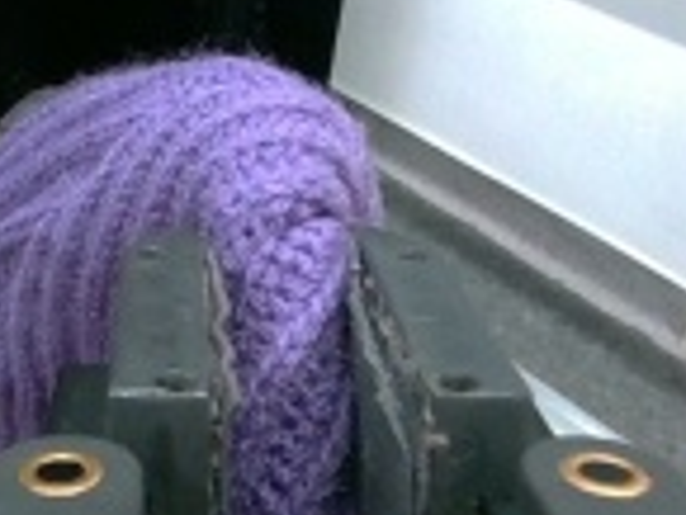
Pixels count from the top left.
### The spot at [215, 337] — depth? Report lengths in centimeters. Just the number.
8.8

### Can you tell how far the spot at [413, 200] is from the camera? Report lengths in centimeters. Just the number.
178.8

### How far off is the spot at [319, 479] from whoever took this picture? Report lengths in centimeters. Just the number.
9.4

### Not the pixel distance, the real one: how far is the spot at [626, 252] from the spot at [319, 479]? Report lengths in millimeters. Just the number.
1566

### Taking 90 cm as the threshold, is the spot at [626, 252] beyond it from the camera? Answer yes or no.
yes

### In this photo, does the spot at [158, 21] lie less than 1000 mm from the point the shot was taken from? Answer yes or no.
no

